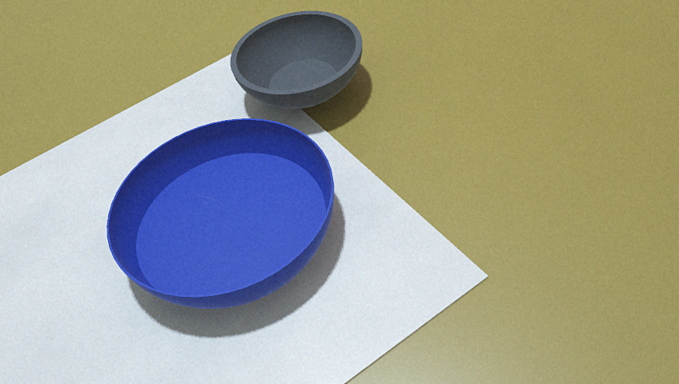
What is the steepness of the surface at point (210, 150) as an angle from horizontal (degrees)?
66°
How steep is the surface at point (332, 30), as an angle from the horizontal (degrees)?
68°
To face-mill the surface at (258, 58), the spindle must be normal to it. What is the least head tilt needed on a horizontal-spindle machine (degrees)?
35°
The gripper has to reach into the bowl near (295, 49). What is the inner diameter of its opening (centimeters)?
8 centimeters
